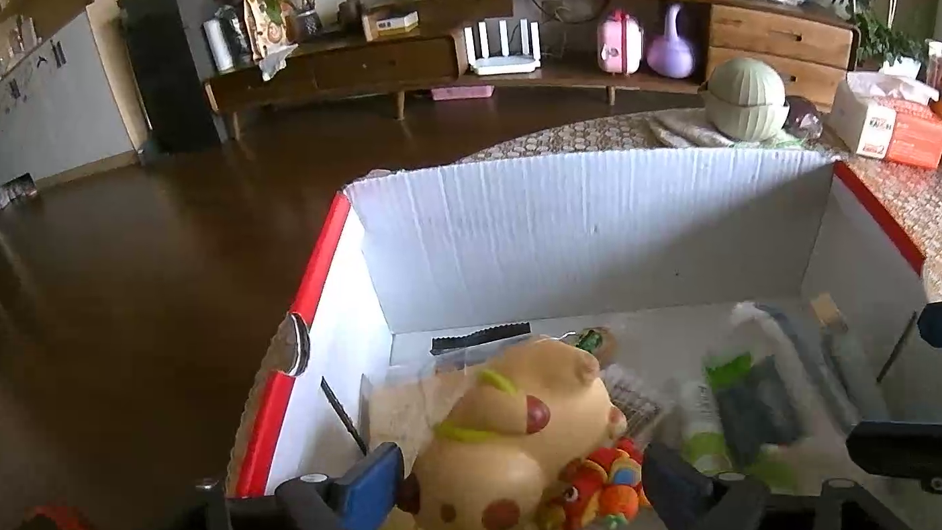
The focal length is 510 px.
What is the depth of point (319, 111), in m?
1.954
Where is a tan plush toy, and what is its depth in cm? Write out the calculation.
Location: (509, 448)
Edge pixels: (420, 525), (595, 357)
Apparent size = √((595 - 420)² + (525 - 357)²) = 243 px
Physical size ≈ 6.9 cm
Depth = focal length × physical size / apparent size = 510 × 6.9 / 243 = 14.5 cm
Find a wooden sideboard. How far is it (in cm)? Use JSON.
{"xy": [516, 52], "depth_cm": 162.2}
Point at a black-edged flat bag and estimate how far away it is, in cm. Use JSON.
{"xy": [483, 338], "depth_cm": 27.8}
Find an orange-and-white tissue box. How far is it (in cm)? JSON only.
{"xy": [892, 125], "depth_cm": 41.5}
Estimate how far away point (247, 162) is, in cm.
175.2
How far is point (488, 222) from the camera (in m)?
0.260
